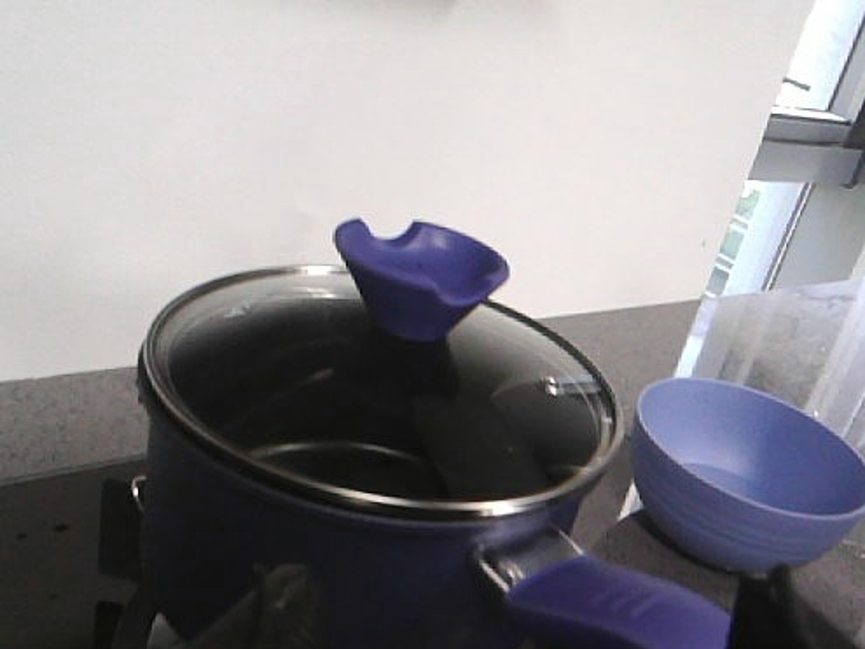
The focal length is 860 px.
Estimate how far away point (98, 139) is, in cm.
45.2
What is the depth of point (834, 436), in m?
0.55
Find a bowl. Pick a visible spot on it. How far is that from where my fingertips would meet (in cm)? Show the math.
Where the fingertips would meet: pixel (529, 630), depth ≈ 11.6 cm
Bowl: pixel (747, 481), depth ≈ 56.3 cm
Forward = object depth - fingertip depth = 56.3 - 11.6 = 44.7 cm
Right of the fingertips ≈ 14.1 cm
Down from the fingertips ≈ 3.0 cm
Straight-line distance = sqrt(forward^2 + right^2 + down^2) = sqrt(44.7^2 + 14.1^2 + 3.0^2) = 47.0 cm
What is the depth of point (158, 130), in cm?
47.0
